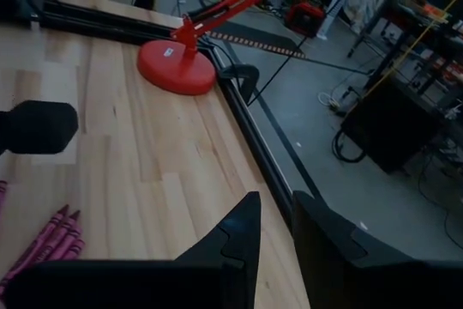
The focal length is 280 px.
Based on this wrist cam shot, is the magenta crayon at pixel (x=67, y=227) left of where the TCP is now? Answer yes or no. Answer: yes
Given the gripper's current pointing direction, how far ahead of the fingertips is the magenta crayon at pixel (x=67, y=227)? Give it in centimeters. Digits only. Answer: 13.1
